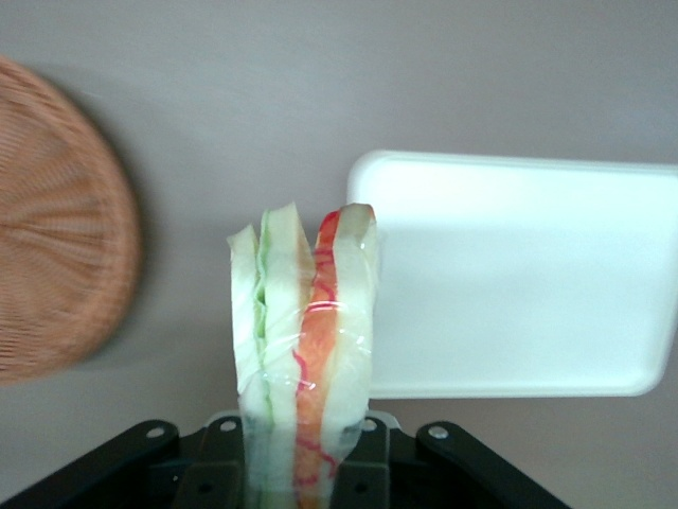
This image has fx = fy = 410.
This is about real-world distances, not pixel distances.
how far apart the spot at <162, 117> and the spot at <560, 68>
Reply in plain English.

It comes to 15.1 inches.

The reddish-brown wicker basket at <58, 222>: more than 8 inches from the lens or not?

yes

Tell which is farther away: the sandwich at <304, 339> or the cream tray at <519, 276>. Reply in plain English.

It's the cream tray.

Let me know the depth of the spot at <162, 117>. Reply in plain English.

Depth: 14.8 inches.

